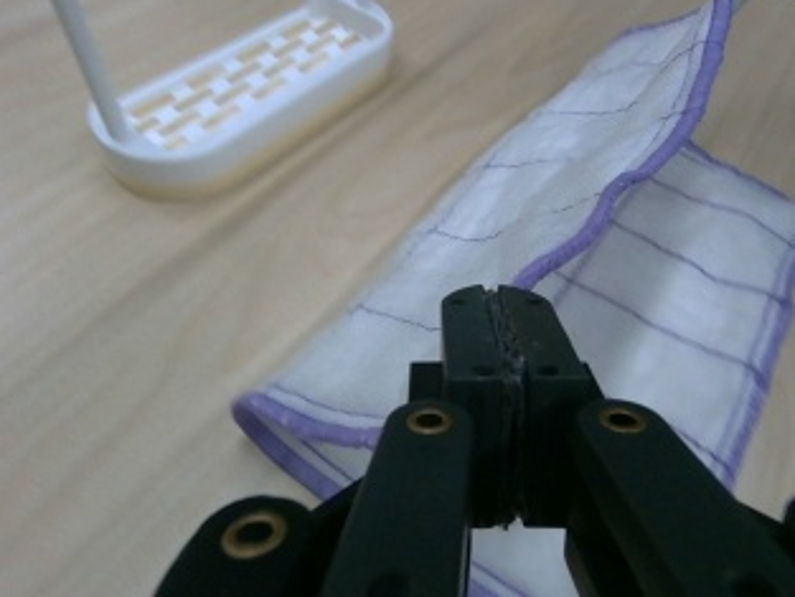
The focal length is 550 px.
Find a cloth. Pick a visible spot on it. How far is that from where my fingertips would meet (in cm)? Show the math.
Where the fingertips would meet: pixel (494, 329), depth: about 11.4 cm
Cloth: pixel (659, 209), depth: about 28.2 cm
Ahead = object depth - fingertip depth = 28.2 - 11.4 = 16.8 cm
Right of the fingertips: about 9.9 cm
Down from the fingertips: about -5.0 cm
Straight-line distance = sqrt(ahead^2 + right^2 + down^2) = sqrt(16.8^2 + 9.9^2 + (-5.0)^2) = 20.1 cm
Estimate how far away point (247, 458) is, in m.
0.18
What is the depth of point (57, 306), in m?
0.20
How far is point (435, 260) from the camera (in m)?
0.24
